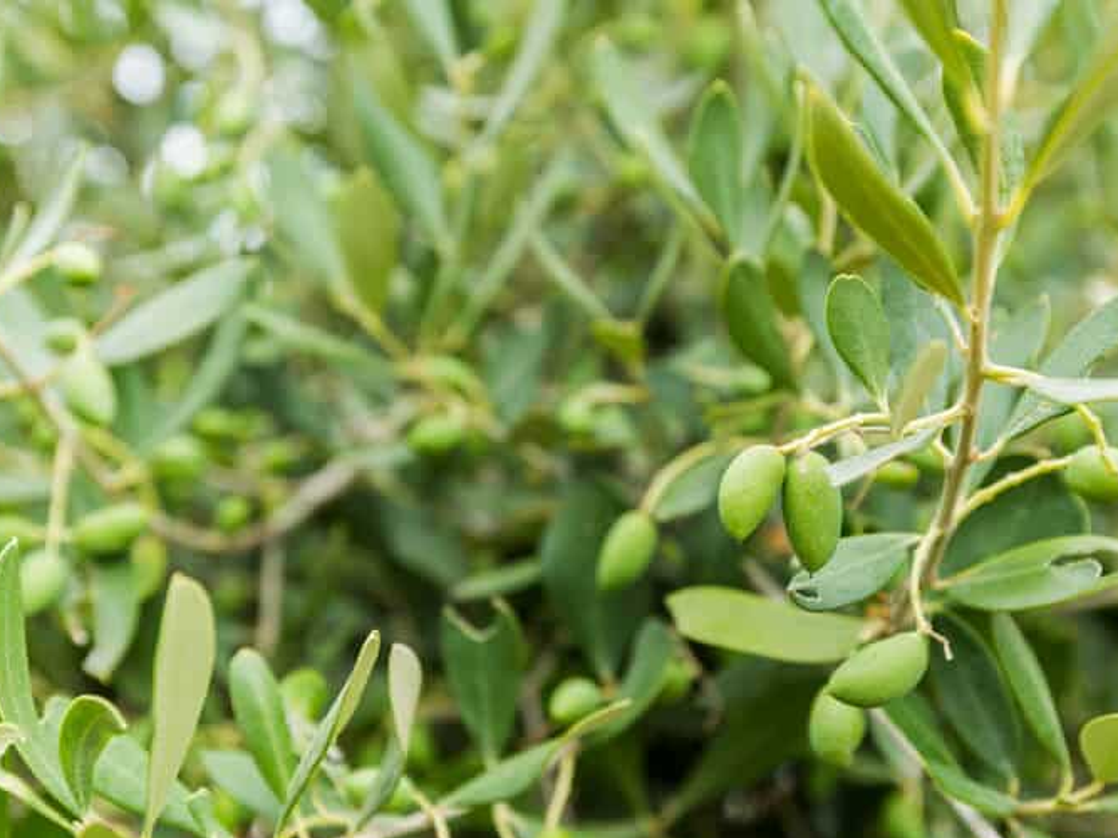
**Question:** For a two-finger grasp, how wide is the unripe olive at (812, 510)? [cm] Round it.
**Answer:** Somewhere near 1 cm.

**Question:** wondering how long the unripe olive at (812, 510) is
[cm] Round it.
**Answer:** I'd put the unripe olive at (812, 510) at 2 cm.

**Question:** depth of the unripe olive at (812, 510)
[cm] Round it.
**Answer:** The camera is 35 cm from the unripe olive at (812, 510).

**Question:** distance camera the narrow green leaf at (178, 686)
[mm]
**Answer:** Close to 350 mm.

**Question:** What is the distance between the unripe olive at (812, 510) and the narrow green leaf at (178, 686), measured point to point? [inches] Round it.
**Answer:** It's about 4 in.

